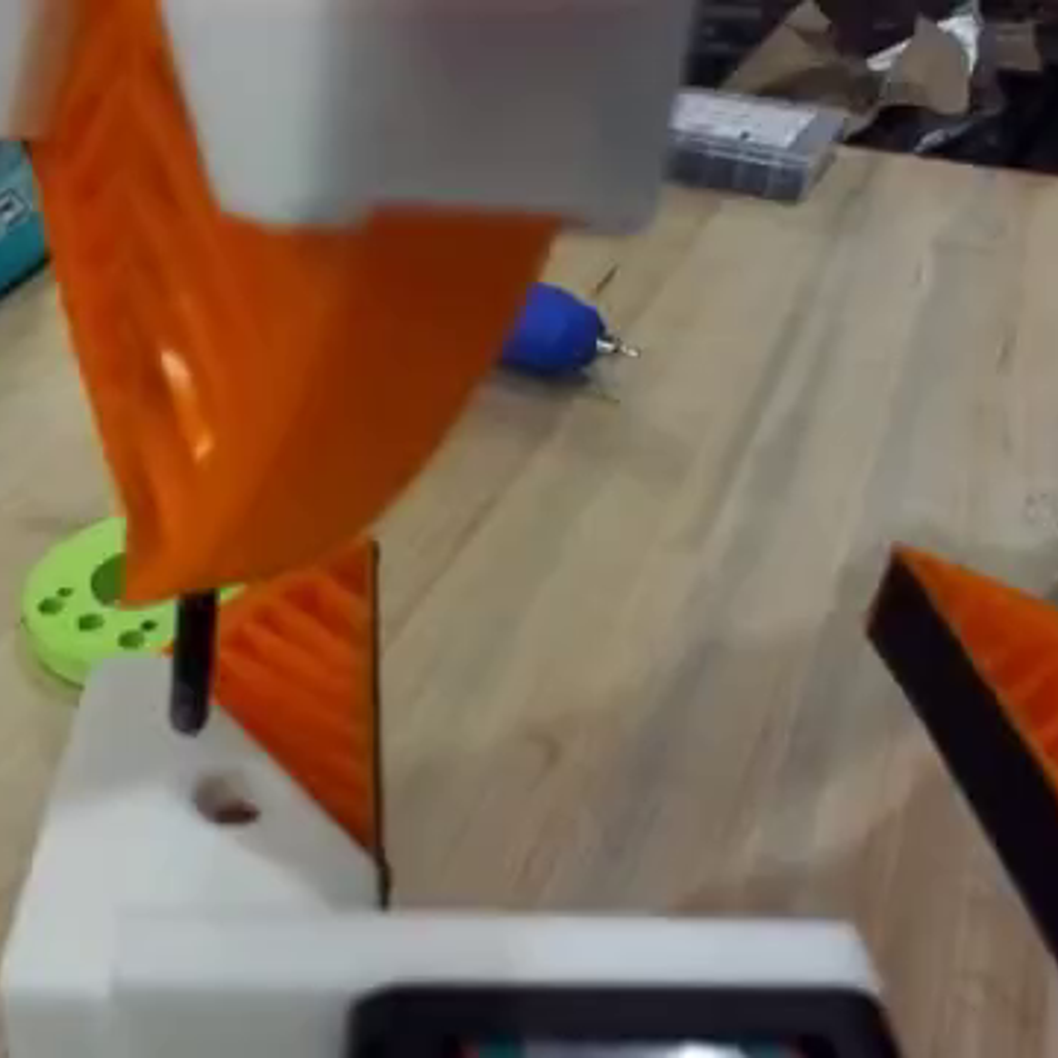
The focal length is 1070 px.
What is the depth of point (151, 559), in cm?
12.6
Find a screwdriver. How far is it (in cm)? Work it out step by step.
Location: (565, 339)
Opposite edges: (558, 377), (589, 307)
Size in the image = sqrt((589 - 558)^2 + (377 - 307)^2) = 77 px
Actual size ≈ 3.8 cm
Depth = focal length * actual size / size in the image = 1070 * 3.8 / 77 = 52.8 cm
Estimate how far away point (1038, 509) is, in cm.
48.5
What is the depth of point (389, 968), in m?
0.08
